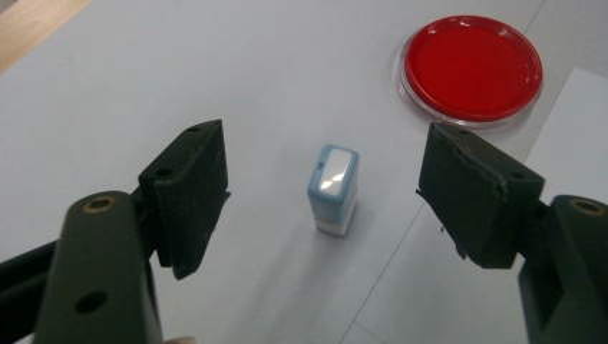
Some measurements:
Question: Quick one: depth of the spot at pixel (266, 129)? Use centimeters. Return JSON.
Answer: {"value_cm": 18.9}

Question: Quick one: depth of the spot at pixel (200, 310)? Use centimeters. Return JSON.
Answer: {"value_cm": 15.2}

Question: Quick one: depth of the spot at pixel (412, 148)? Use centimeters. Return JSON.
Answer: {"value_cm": 17.7}

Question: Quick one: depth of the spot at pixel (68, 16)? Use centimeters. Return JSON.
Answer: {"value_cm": 25.0}

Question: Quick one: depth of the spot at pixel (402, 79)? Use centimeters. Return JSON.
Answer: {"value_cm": 18.6}

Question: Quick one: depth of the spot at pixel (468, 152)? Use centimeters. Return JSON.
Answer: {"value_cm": 8.8}

